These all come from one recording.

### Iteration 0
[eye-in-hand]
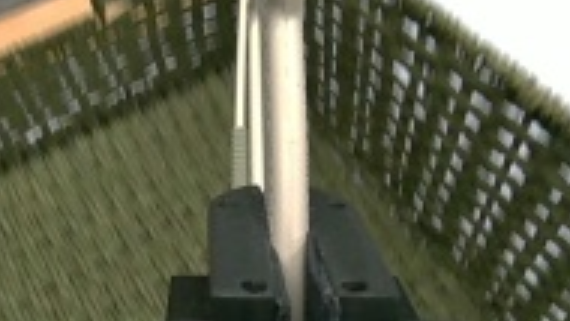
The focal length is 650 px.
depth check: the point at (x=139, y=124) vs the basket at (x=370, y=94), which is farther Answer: the point at (x=139, y=124)

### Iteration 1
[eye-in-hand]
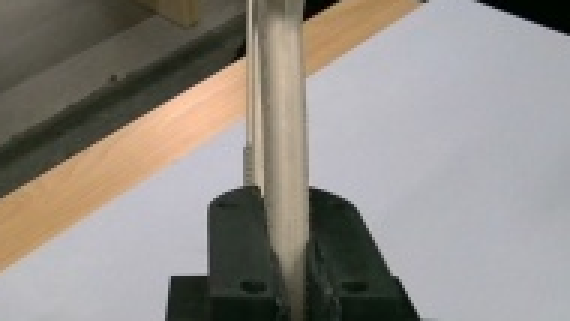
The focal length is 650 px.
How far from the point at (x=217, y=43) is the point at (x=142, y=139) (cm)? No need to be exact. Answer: 128 cm
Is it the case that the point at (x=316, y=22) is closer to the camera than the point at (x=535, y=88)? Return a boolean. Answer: false
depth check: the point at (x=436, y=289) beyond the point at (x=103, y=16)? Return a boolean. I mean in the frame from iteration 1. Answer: false
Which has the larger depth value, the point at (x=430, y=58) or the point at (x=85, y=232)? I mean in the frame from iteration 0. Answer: the point at (x=85, y=232)
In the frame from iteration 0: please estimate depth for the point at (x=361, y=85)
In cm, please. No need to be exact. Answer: 30 cm
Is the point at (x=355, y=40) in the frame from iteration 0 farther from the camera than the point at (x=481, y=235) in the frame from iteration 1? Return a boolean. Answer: false
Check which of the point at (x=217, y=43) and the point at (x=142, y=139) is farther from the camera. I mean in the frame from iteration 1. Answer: the point at (x=217, y=43)
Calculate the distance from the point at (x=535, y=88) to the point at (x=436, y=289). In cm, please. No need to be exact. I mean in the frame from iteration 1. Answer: 26 cm
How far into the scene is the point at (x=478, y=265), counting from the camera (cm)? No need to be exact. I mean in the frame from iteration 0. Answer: 28 cm
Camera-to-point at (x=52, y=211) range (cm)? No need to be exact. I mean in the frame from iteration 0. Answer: 32 cm
